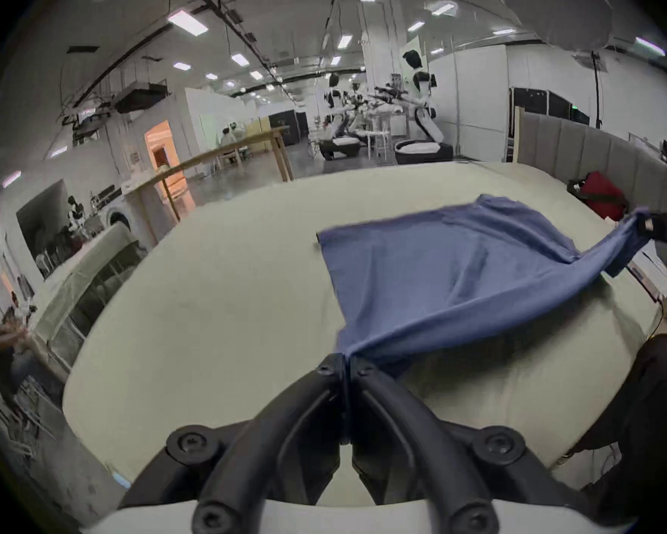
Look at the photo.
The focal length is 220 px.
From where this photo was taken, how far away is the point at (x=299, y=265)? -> I'd say 0.45 m.
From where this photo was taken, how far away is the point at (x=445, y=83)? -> I'd say 2.31 m.
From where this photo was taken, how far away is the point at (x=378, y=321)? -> I'd say 0.30 m.
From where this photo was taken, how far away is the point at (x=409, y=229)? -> I'd say 0.46 m.
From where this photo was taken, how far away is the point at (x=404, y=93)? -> I'd say 1.71 m.
